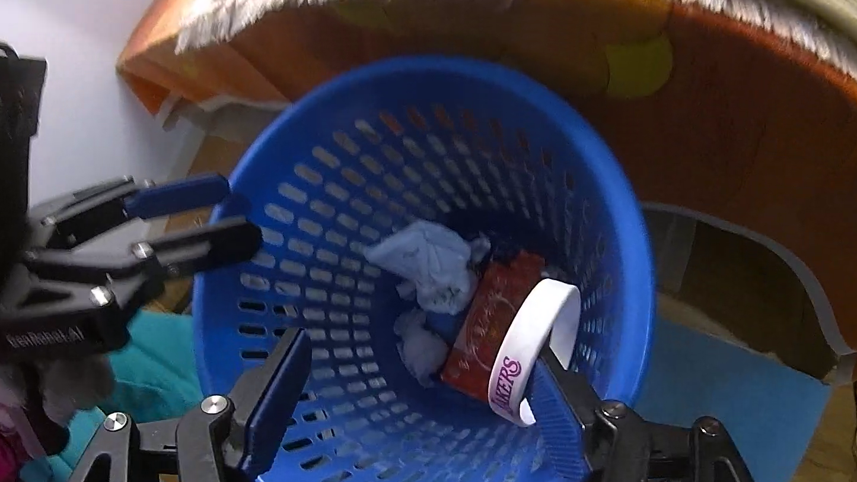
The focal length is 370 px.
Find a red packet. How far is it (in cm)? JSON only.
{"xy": [503, 288], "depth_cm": 35.1}
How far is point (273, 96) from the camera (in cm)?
37.7
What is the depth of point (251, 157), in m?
0.215
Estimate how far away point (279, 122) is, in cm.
21.0
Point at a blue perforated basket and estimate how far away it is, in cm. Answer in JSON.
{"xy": [385, 465], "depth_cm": 20.9}
